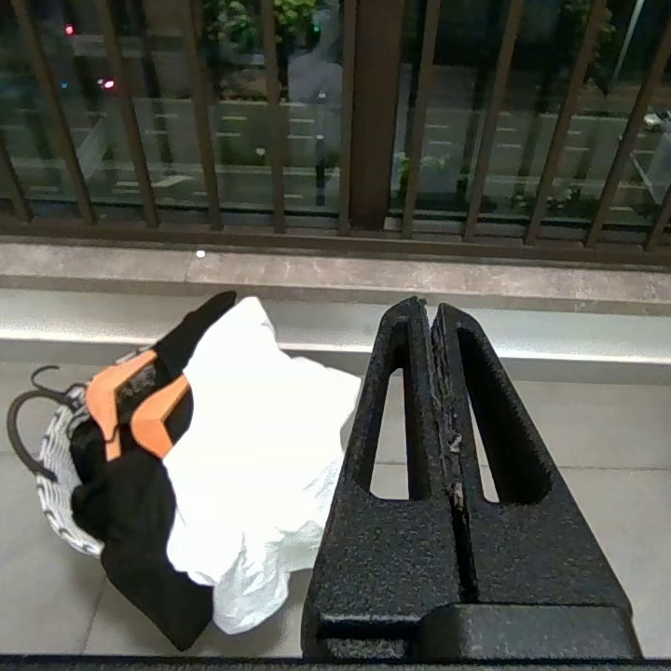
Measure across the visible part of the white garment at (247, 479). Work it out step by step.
Physical size ≈ 37.5 cm
Edges: (214, 621), (278, 349)
Apparent size = √((278 - 214)² + (621 - 349)²) = 279 px
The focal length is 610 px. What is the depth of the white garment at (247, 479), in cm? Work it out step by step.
Depth = focal length × physical size / apparent size = 610 × 37.5 / 279 = 82.0 cm
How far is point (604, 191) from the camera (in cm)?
114.7
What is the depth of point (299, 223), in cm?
122.3
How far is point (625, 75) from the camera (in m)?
1.016
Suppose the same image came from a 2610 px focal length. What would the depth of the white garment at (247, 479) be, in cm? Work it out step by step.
Depth = focal length × physical size / apparent size = 2610 × 37.5 / 279 = 350.8 cm
